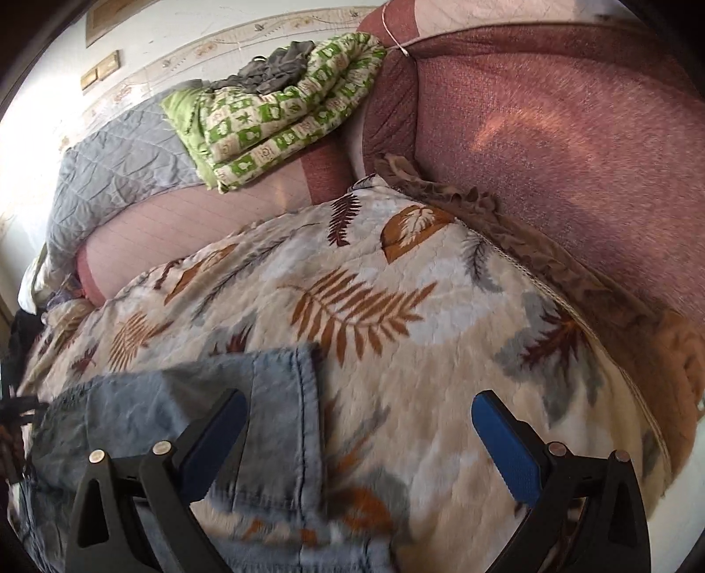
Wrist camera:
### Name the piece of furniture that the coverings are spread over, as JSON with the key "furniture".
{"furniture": "sofa"}

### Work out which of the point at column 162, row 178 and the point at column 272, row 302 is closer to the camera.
point at column 272, row 302

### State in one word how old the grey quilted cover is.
Unknown

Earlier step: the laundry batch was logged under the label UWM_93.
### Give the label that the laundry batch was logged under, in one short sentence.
The laundry batch was logged under UWM_93.

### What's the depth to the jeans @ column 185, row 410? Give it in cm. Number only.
18.4

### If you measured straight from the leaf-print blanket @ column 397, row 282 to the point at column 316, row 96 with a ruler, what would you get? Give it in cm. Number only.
40.8

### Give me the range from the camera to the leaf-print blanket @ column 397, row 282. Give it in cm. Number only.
32.0

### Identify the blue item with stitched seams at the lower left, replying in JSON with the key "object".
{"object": "denim garment"}

